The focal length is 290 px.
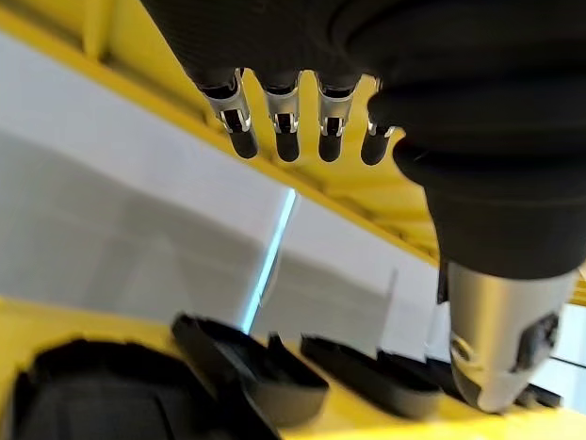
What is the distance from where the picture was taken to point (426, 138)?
71 millimetres

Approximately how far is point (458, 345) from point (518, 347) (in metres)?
0.040

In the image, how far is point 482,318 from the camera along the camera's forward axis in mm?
104

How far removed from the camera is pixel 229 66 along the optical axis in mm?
93

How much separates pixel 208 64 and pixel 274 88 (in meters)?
0.061

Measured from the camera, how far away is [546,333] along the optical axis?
0.104m

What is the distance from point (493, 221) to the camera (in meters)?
0.080

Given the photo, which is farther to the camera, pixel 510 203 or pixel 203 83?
pixel 203 83

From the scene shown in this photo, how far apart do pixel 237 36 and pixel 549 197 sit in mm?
82

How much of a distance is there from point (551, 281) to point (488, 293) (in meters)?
0.019

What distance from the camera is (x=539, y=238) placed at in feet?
0.255

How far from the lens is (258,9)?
0.236 ft

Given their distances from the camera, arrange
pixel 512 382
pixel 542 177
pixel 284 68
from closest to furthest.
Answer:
pixel 542 177 → pixel 284 68 → pixel 512 382

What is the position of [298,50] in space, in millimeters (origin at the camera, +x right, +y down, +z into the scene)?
(1, -45, 81)

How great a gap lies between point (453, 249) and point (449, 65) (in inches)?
2.32

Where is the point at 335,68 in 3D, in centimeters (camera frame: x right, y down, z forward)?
(1.2, -4.3, 8.6)

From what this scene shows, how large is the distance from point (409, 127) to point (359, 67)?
19mm

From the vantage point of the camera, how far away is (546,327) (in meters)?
0.101

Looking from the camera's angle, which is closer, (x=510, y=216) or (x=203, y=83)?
(x=510, y=216)

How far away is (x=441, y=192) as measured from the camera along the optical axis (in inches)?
3.02

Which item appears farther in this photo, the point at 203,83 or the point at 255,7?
the point at 203,83

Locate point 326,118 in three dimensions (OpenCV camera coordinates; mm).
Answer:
(19, -58, 172)

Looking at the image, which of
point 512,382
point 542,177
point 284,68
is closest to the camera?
point 542,177
